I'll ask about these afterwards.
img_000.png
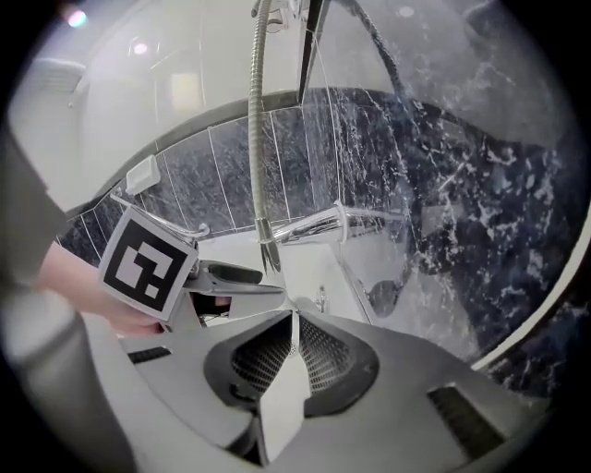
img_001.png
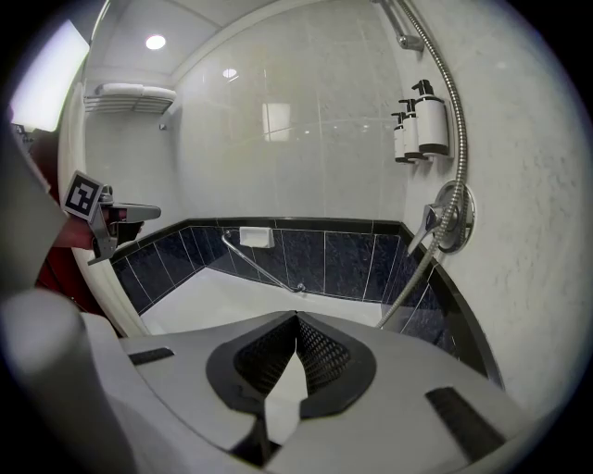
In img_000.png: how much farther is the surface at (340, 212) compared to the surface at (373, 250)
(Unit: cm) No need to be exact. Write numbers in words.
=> eight centimetres
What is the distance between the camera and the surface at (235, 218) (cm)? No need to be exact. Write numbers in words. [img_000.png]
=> fifty-four centimetres
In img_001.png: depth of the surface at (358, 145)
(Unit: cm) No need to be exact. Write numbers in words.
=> forty-five centimetres
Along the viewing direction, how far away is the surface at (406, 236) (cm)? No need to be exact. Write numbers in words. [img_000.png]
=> eight centimetres
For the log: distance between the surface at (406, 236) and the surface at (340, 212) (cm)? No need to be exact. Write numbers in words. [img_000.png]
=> fourteen centimetres
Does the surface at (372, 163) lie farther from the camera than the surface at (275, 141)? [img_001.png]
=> nope
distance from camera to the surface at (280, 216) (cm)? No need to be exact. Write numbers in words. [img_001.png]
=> seventy centimetres
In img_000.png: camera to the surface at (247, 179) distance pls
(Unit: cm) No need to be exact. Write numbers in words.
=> forty-seven centimetres
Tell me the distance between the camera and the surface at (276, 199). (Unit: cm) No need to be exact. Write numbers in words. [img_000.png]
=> fifty-one centimetres
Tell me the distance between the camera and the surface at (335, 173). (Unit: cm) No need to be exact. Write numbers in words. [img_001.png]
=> fifty-two centimetres
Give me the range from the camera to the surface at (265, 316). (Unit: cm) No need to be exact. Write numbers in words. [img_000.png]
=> nine centimetres
